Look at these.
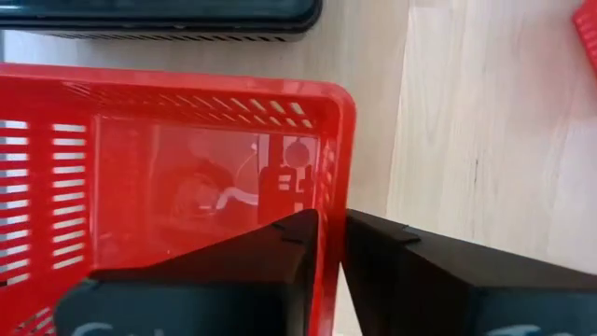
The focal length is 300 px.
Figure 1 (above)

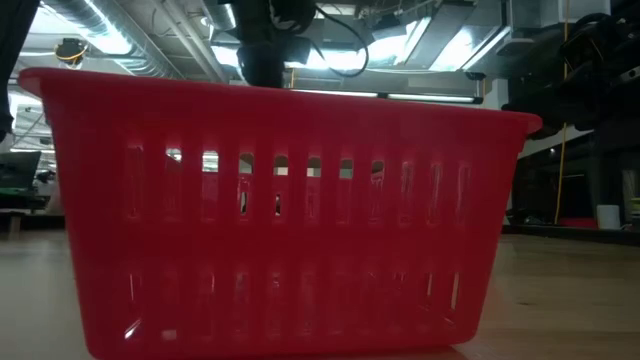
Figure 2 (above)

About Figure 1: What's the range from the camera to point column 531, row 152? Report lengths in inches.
9.9 inches
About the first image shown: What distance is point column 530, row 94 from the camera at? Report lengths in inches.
9.8 inches
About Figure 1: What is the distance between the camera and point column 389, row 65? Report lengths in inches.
10.5 inches
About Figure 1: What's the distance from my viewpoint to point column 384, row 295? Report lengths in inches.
2.7 inches
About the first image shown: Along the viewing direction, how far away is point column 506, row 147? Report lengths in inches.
10.0 inches
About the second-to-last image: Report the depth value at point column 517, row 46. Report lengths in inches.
9.7 inches
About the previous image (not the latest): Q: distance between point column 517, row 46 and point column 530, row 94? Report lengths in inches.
1.6 inches
